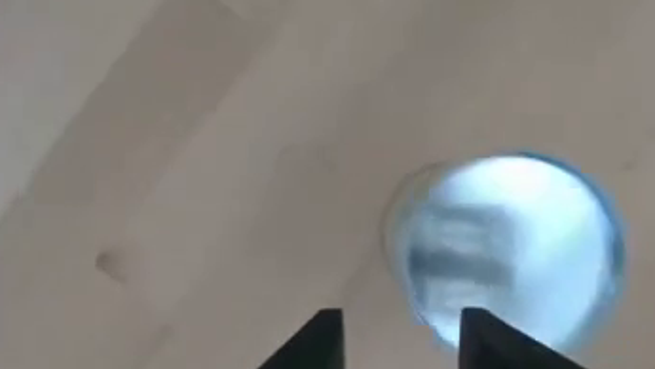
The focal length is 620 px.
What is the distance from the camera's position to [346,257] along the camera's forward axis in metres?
0.282

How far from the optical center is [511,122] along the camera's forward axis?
281mm

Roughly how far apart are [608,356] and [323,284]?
13.9 centimetres

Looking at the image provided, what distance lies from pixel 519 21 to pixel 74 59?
20.0 cm

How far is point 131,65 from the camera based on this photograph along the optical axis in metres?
0.282

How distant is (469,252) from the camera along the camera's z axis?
0.189m

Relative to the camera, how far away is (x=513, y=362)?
80 millimetres

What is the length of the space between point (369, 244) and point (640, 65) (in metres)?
0.147

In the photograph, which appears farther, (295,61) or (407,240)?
(295,61)

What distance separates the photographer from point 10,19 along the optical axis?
283 mm

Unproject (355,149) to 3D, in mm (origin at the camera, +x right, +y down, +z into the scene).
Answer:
(13, -16, 282)

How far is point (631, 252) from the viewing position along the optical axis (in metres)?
0.280

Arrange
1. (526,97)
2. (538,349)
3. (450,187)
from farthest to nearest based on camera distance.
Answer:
(526,97)
(450,187)
(538,349)

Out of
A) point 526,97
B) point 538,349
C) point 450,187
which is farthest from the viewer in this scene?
point 526,97

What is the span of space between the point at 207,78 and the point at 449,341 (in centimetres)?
16.3

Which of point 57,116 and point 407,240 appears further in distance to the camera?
point 57,116

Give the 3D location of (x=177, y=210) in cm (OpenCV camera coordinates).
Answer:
(-6.9, 1.2, 28.3)

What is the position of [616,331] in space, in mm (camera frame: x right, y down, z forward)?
(136, 69, 281)

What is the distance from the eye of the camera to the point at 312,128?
0.282 m

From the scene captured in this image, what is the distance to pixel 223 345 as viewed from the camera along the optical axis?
0.283 m

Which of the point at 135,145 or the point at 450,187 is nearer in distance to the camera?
the point at 450,187

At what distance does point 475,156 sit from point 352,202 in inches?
2.36

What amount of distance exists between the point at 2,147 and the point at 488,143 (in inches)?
8.74
